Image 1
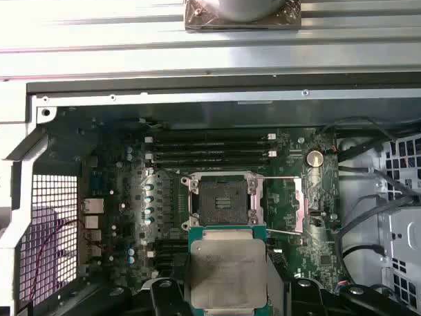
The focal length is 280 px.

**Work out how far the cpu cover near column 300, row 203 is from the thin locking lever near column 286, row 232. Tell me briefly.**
Around 3.9 centimeters.

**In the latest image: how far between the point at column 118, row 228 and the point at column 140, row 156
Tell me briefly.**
Looks like 9.1 centimeters.

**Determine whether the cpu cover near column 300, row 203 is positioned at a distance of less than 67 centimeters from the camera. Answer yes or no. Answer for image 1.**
Yes.

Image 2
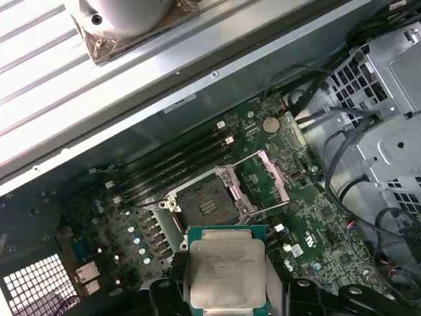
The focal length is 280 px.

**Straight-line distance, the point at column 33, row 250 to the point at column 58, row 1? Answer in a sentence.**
It's about 33.4 centimeters.

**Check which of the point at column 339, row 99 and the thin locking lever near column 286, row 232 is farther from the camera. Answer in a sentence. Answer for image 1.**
The thin locking lever near column 286, row 232 is further away.

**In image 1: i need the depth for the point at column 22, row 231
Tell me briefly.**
Roughly 20.1 centimeters from the viewpoint.

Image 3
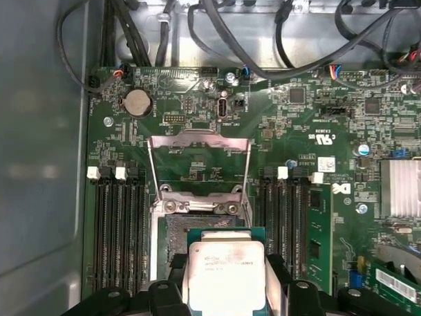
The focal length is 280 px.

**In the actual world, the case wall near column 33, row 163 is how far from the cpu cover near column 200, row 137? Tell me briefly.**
approx 10.9 centimeters

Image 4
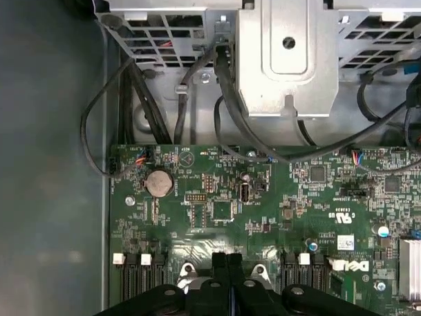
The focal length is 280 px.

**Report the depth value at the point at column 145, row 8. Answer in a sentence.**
It's 13.6 centimeters away.

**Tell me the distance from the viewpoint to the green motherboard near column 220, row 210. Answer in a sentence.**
That's 21.3 centimeters.

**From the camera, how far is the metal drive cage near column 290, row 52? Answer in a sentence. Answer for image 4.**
I'd say 13.2 centimeters.

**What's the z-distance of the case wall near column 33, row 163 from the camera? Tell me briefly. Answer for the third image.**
15.5 centimeters, roughly.

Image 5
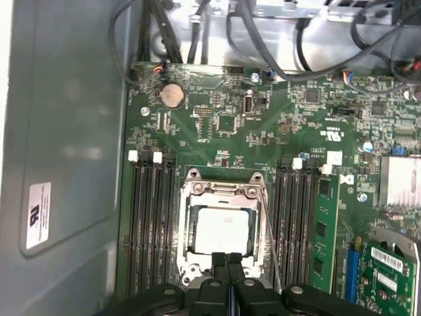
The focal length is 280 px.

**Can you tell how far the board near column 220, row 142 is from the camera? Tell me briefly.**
24.0 centimeters from the camera.

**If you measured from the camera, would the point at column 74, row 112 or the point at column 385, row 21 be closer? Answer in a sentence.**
The point at column 74, row 112 sits closer.

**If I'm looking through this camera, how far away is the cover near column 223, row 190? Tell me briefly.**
Roughly 23.4 centimeters from the viewpoint.

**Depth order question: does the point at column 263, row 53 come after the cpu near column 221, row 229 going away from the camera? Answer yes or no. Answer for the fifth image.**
No.

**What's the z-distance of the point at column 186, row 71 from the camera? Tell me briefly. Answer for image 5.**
About 24.2 centimeters from the camera.

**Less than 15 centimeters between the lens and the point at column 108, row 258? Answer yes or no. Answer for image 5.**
No.

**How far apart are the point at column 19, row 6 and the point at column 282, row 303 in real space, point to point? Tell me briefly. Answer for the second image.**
Roughly 48.6 centimeters in a straight line.

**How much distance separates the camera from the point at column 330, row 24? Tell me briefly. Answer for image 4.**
Somewhere near 13.2 centimeters.

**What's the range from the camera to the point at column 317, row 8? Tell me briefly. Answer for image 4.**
13.2 centimeters, roughly.

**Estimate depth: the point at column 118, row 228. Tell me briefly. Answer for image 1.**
Roughly 33.1 centimeters from the viewpoint.

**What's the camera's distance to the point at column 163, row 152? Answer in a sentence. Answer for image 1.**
I'd estimate 34.1 centimeters.

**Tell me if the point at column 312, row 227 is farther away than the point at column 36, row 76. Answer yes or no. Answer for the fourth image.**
Yes.

